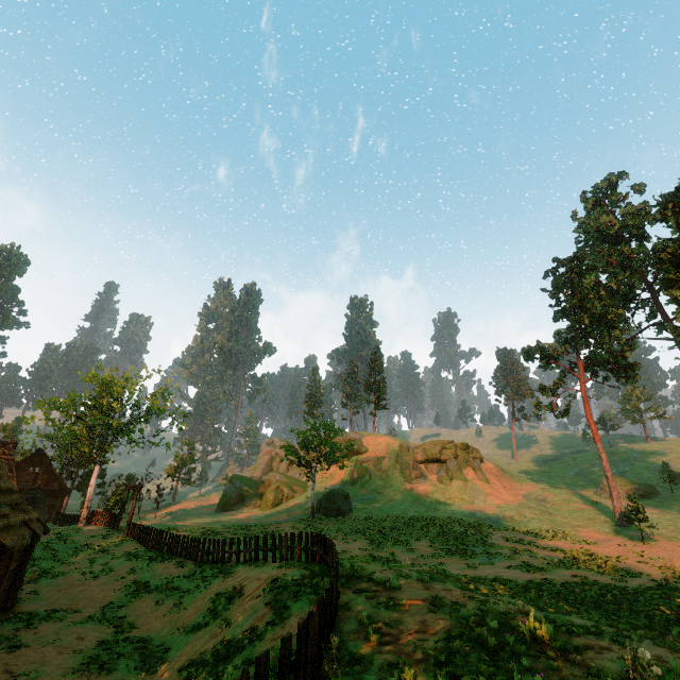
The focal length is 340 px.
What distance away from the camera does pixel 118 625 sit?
15227mm

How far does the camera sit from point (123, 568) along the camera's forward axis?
67.1 ft

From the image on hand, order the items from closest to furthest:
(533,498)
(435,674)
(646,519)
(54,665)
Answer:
1. (435,674)
2. (54,665)
3. (646,519)
4. (533,498)

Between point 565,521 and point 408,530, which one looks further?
point 565,521

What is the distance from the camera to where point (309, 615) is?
6633 millimetres

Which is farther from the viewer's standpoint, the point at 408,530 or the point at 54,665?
the point at 408,530

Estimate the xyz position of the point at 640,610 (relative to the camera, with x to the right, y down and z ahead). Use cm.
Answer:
(1238, 1115, 1402)

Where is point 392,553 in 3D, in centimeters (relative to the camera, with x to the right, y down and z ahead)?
(402, 1627, 2597)

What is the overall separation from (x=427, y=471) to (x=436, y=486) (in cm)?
393

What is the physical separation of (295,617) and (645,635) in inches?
399

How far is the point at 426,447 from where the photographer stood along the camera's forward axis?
50.8 meters

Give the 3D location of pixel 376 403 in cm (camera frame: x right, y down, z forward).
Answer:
(653, 1127, 6059)

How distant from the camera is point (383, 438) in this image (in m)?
55.2

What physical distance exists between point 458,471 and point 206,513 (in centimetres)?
3524

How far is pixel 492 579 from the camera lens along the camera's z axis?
18.7 m

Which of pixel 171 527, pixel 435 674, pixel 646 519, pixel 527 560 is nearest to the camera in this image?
pixel 435 674

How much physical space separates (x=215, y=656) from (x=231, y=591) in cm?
469

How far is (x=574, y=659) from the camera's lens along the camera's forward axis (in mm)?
6602

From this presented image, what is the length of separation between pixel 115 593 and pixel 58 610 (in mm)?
2316

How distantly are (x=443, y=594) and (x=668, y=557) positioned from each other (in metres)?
24.4

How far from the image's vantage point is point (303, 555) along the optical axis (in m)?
23.0

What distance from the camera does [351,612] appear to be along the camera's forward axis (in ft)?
31.3

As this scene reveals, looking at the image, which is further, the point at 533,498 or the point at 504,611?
the point at 533,498
